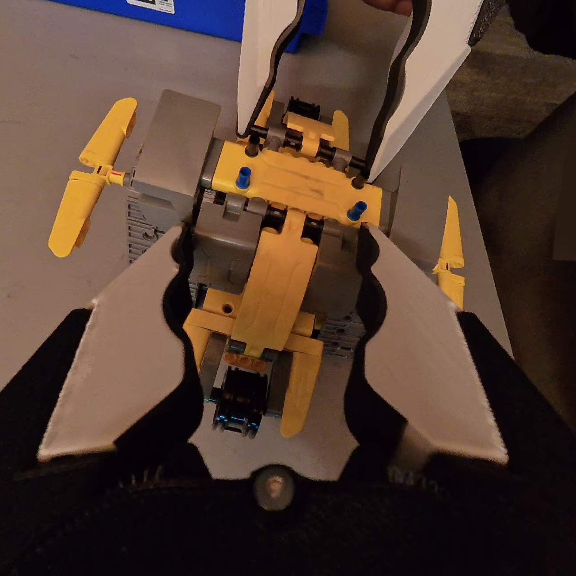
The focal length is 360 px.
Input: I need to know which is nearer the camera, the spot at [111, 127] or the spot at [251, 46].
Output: spot at [251, 46]
